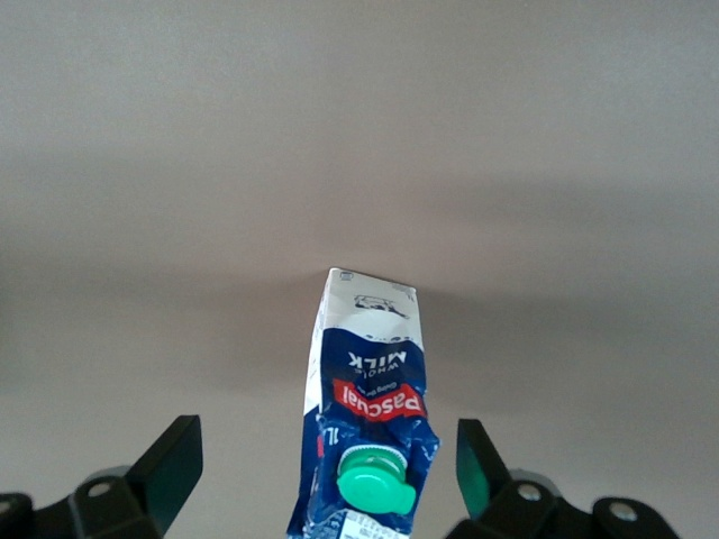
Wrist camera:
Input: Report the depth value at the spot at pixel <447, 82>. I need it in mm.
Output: The estimated depth of the spot at pixel <447, 82> from the camera is 314 mm.
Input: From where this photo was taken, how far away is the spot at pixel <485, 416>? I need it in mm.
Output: Relative to the camera, the spot at pixel <485, 416> sits at a depth of 413 mm.
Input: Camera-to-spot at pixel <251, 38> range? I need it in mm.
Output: Relative to the camera, the spot at pixel <251, 38> sits at a depth of 310 mm.
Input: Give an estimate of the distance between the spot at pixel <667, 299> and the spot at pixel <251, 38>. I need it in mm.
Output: The segment joining the spot at pixel <667, 299> and the spot at pixel <251, 38> has a length of 393 mm.
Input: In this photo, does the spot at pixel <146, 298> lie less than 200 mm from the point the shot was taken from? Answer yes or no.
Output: no
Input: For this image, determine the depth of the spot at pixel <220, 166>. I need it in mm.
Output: The depth of the spot at pixel <220, 166> is 342 mm.
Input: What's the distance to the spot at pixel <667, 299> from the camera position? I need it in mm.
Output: Looking through the camera, the spot at pixel <667, 299> is about 365 mm away.
